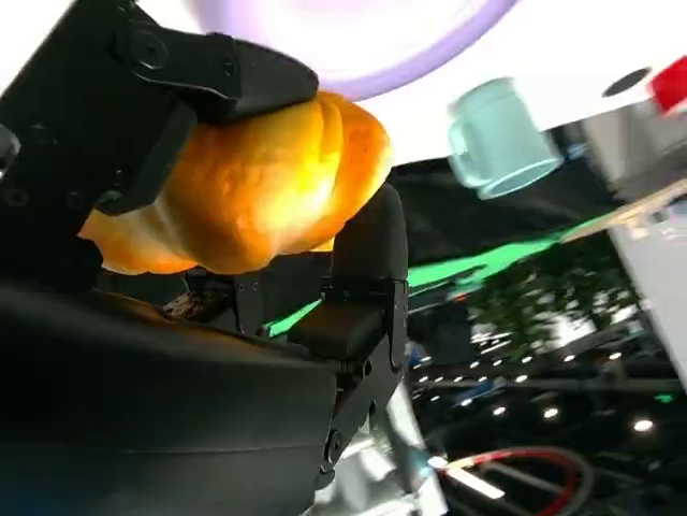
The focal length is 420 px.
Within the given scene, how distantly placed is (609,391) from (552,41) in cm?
351.1

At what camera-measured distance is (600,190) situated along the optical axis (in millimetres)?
1024

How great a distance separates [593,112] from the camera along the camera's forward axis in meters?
0.59

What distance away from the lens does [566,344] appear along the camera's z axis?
330.4cm

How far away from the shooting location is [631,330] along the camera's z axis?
118.73 inches

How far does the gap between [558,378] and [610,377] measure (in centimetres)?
38.4

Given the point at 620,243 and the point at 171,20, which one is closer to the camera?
the point at 171,20

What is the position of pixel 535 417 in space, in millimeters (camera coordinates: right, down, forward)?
(1624, 1322, 3543)

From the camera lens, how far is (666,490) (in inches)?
101.04

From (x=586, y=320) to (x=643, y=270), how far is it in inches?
45.60

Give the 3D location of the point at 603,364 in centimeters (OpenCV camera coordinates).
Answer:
(197.5, 78.3, 316.4)

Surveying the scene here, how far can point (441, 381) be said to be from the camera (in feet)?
12.16

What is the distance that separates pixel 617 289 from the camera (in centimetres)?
303.7

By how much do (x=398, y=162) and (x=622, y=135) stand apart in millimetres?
1772

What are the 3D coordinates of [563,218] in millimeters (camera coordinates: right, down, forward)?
(508, -100, 969)

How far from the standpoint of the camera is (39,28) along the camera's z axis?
0.20 metres

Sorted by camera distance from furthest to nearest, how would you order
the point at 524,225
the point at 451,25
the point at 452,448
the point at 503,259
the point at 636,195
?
the point at 452,448, the point at 636,195, the point at 503,259, the point at 524,225, the point at 451,25

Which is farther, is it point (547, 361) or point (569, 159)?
point (547, 361)

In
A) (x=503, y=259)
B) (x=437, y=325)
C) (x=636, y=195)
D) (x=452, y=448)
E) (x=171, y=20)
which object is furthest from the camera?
(x=452, y=448)

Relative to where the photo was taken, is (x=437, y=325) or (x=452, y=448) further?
(x=452, y=448)

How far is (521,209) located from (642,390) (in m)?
2.86

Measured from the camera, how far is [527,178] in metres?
0.43

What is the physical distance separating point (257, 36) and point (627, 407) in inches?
146.39
